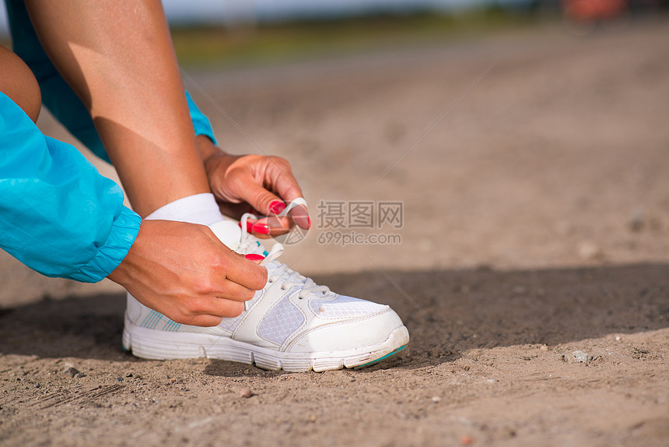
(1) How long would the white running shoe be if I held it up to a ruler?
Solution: 0.257m
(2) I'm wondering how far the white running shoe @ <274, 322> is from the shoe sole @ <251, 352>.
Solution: 0.038m
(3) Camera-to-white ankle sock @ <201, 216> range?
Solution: 0.821m
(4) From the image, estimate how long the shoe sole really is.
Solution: 0.260m
